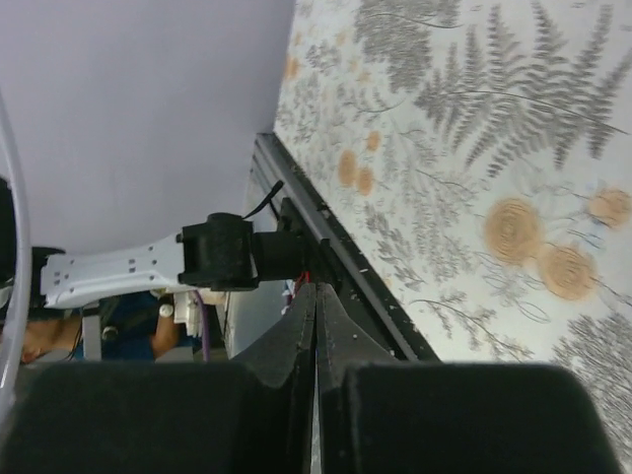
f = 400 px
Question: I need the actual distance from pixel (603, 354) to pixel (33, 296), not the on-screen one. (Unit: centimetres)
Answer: 55.6 cm

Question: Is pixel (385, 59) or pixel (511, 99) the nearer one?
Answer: pixel (511, 99)

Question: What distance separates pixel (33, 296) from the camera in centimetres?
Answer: 47.3 cm

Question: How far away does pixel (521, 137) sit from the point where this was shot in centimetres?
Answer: 23.0 cm

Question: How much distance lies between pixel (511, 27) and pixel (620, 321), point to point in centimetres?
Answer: 17.5 cm

